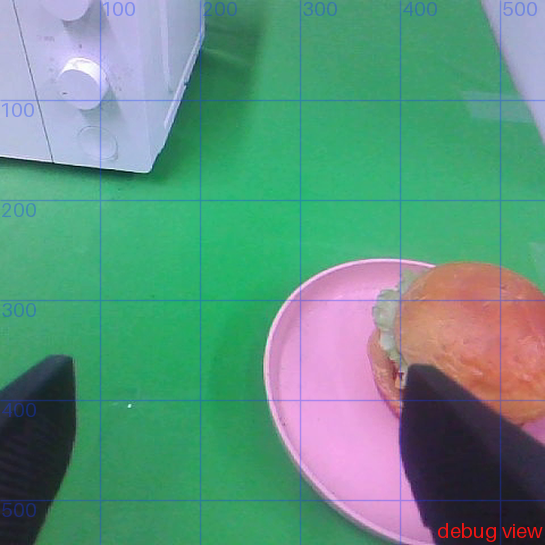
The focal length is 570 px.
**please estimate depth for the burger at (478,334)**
approx. 31.4 cm

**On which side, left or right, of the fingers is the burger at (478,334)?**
right

